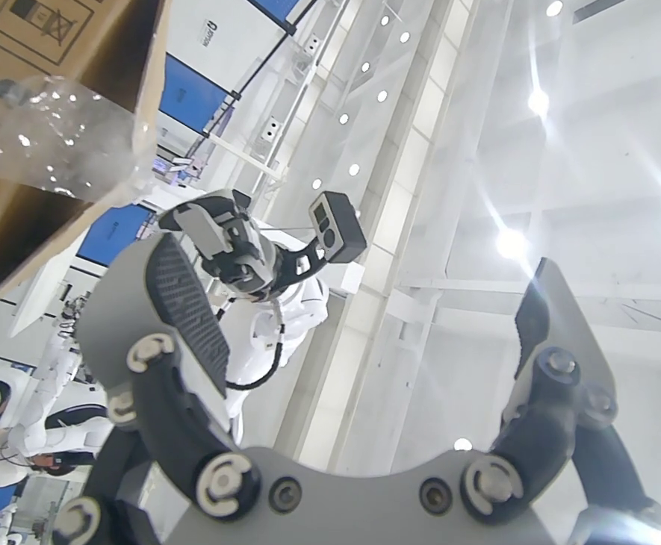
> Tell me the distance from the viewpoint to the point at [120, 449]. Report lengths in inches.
3.2
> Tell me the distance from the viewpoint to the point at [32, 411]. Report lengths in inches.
58.1
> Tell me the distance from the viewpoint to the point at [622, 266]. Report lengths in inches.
158.1
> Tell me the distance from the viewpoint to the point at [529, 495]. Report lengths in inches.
2.4
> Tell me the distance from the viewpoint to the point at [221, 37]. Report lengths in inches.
122.3
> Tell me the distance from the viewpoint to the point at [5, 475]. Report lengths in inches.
70.6
